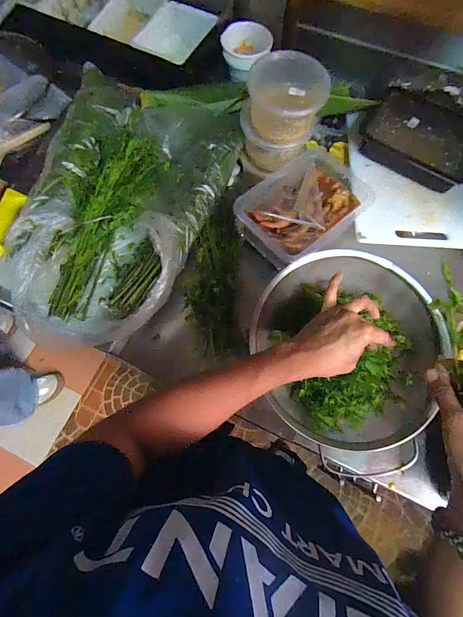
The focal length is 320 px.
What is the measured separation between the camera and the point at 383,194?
515 mm

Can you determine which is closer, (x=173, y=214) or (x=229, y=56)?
(x=173, y=214)

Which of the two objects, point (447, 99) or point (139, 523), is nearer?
point (139, 523)

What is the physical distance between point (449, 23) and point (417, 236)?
35.1 centimetres

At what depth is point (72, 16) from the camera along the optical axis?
656mm

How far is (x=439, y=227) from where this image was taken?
1.702 ft

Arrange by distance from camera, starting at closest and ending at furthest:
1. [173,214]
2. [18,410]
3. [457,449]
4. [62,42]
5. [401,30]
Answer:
1. [457,449]
2. [173,214]
3. [401,30]
4. [62,42]
5. [18,410]

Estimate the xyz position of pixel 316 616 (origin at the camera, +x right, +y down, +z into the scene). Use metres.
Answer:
(0.049, 0.179, 0.183)

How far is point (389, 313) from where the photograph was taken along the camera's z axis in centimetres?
48.5

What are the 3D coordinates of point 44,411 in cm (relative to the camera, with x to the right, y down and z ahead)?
(-70.8, 39.2, 119.5)

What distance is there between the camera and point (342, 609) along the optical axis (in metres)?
0.19

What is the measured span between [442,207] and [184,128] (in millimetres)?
456

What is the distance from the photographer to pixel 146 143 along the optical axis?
1.739ft

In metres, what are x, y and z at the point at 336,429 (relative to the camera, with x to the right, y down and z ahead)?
(0.141, 0.163, 0.425)

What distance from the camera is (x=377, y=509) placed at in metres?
0.51

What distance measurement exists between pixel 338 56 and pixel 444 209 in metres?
0.36

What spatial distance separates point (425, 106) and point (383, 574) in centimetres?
63.7

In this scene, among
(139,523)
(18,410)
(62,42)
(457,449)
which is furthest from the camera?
(18,410)

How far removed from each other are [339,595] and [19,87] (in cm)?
82.9

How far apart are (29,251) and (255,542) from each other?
452mm

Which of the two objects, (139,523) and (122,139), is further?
(122,139)

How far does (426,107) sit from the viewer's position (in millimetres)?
518

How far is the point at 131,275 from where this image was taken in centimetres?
45.9
